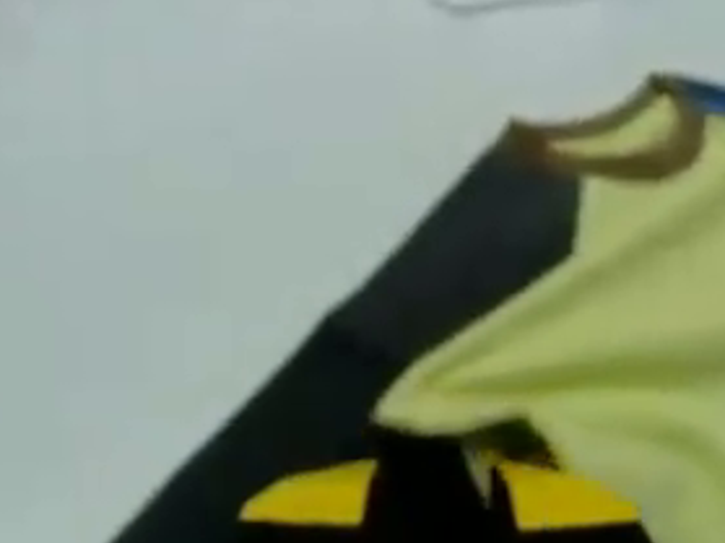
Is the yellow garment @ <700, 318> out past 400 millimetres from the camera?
No.

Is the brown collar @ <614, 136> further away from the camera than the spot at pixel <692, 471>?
Yes.

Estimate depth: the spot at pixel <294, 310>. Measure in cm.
Depth: 21.1 centimetres.

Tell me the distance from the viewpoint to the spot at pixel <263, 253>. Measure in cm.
I'd say 23.3 centimetres.

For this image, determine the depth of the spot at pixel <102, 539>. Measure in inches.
I'd estimate 6.0 inches.

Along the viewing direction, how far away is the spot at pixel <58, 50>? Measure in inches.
16.7 inches, roughly.

